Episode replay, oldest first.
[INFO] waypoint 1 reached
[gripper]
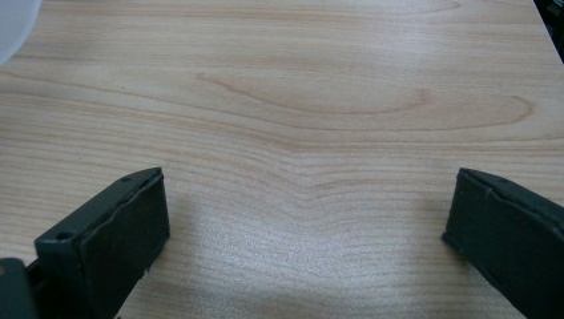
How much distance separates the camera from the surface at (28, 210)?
102 mm
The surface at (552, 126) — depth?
115 mm
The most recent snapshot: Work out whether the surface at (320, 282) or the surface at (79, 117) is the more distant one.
the surface at (79, 117)
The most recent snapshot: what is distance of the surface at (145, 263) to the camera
74 mm
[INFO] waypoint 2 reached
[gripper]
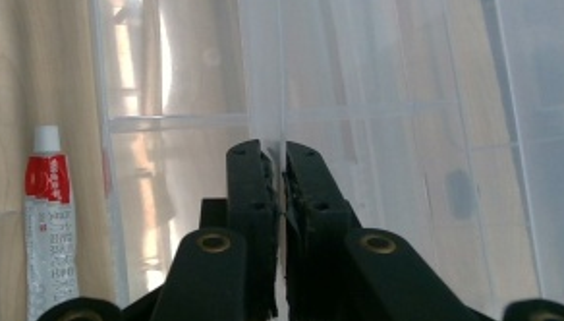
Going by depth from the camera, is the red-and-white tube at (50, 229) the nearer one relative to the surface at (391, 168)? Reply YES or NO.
YES
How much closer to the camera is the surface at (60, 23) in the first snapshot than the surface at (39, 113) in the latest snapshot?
99 mm
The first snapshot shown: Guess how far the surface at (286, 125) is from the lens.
117 mm
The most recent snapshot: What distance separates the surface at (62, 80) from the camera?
256 mm
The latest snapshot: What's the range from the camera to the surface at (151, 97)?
269 mm
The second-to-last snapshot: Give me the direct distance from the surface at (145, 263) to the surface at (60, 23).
144 mm
